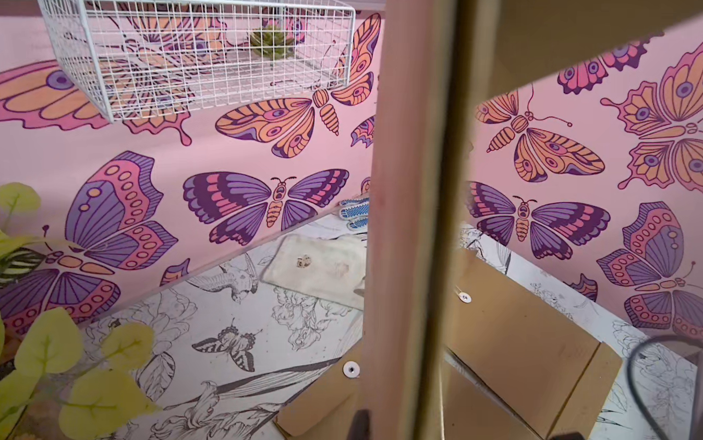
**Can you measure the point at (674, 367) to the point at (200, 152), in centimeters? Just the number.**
87.4

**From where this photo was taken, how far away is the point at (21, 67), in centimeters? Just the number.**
38.7

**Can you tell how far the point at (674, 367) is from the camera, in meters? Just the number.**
0.575

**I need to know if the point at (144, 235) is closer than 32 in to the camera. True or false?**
true

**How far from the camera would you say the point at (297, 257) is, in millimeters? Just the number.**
672

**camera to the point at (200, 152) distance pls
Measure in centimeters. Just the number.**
55.9

